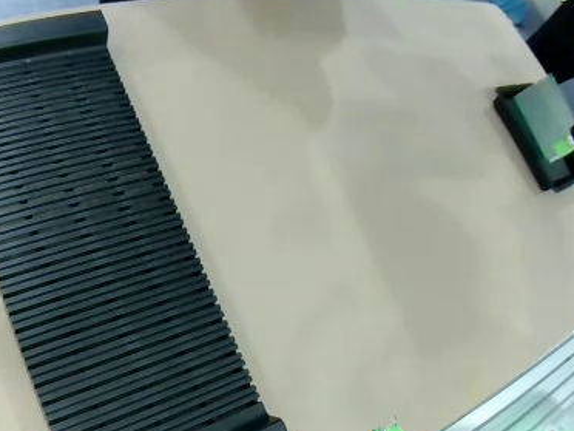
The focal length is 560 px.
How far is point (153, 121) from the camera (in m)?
0.571
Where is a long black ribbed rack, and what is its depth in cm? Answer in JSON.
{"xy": [159, 419], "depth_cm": 45.1}
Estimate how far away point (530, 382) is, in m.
0.831
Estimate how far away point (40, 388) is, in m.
0.429
